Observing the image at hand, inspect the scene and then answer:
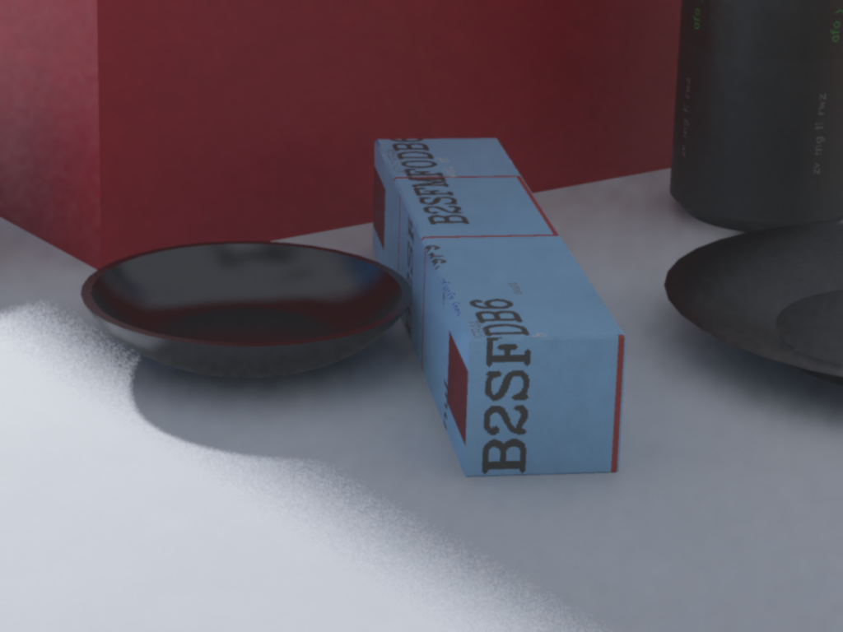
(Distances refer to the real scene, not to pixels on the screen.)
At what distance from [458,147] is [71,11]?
0.133 meters

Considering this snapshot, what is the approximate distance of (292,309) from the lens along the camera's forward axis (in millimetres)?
752

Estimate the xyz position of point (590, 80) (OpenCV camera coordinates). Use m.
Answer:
(0.062, -0.087, 0.899)

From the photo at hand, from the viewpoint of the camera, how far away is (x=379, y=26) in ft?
2.740

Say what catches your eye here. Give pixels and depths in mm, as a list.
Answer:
- bowl [246,305]: 755 mm

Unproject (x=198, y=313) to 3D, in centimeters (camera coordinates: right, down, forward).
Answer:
(-6.8, -0.1, 74.7)

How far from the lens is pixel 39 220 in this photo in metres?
0.827

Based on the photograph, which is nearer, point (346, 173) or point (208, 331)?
point (208, 331)

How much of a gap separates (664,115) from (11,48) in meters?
0.253

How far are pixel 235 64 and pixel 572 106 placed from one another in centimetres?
14.9

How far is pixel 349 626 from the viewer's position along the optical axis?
0.558 m

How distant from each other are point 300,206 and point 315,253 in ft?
0.254

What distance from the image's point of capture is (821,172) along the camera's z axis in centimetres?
84.7

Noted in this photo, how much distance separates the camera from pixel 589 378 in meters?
0.637

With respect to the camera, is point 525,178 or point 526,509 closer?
point 526,509

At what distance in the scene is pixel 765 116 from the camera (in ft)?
2.748

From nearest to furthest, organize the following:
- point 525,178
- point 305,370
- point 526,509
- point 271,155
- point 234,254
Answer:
point 526,509 → point 305,370 → point 234,254 → point 271,155 → point 525,178

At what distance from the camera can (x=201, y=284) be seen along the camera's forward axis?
758mm
